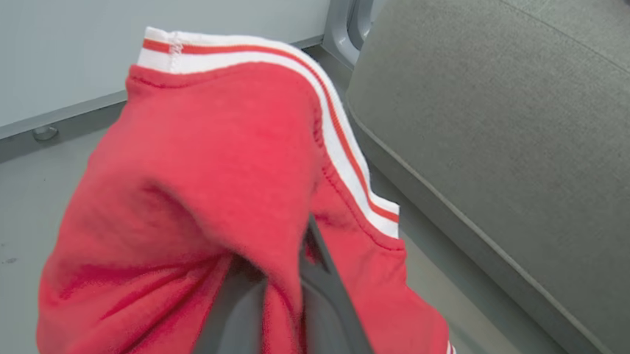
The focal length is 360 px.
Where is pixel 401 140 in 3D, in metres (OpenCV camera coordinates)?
(0.114, -0.047, 0.496)

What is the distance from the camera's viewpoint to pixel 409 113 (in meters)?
0.47

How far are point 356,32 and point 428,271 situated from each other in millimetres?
512

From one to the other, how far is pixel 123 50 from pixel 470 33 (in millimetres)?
459

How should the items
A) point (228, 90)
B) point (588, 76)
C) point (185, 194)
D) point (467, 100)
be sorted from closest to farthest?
point (185, 194)
point (228, 90)
point (588, 76)
point (467, 100)

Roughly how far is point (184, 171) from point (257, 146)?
2.1 centimetres

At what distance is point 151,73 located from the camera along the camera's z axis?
0.353ft

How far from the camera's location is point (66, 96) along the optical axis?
1.632ft

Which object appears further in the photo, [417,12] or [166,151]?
[417,12]

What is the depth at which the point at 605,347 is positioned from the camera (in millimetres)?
391

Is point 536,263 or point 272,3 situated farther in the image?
point 272,3

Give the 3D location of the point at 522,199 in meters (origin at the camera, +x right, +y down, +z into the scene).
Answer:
(0.216, 0.024, 0.398)

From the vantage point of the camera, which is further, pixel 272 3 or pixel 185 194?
pixel 272 3

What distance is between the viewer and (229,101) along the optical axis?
10.0cm

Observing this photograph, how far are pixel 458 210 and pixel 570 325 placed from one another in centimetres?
17.2

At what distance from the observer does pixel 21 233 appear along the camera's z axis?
1.471 feet

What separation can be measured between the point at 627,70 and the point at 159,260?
404 millimetres

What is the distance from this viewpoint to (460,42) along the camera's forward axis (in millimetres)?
399

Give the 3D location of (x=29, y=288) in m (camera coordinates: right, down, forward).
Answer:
(-0.363, 0.141, 0.406)

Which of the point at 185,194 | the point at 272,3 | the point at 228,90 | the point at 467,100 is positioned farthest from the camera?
the point at 272,3

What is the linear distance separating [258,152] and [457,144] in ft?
1.27

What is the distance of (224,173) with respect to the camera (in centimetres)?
8.4

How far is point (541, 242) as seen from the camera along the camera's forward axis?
1.312 feet
